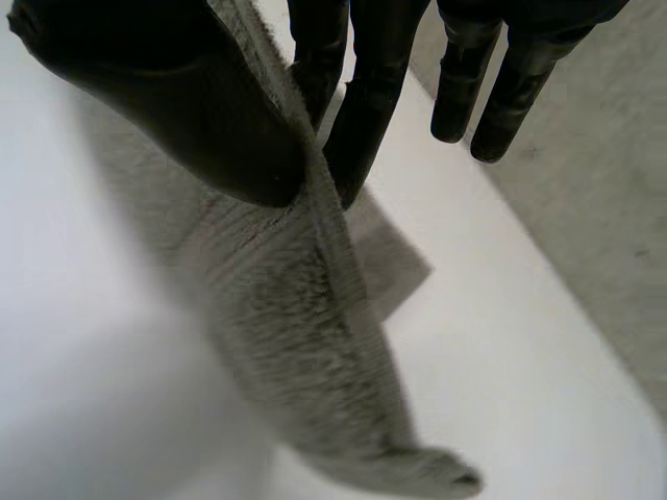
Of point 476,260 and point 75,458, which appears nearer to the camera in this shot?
point 75,458

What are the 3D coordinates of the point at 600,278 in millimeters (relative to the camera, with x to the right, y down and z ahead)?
(391, 46, 587)

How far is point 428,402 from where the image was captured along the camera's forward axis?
1.298ft

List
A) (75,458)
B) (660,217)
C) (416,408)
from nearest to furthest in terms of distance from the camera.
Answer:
(75,458) < (416,408) < (660,217)

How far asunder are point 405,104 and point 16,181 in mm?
525

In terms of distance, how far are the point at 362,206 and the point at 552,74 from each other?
1.193ft

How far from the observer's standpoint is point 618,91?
53.2cm

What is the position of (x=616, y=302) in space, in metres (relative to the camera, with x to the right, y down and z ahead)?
(0.408, 0.080, 0.579)

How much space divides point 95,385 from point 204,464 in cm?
7.4

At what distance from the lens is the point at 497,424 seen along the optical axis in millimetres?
421

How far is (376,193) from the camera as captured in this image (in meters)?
0.48

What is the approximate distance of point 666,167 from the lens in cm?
51.4

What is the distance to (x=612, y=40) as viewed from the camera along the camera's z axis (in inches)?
20.73

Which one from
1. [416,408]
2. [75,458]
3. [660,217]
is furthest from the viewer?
[660,217]

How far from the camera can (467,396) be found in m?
0.42

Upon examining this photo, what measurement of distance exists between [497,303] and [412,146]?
0.24m

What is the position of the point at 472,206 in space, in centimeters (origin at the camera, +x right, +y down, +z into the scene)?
(20.3, -5.7, 58.5)

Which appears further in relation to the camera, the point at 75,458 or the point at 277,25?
the point at 277,25

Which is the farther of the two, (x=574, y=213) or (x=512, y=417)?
(x=574, y=213)

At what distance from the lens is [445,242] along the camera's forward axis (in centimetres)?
51.6

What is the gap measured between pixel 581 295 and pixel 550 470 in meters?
0.29

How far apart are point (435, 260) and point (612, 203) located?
0.28m

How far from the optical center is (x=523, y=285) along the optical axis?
0.56 meters
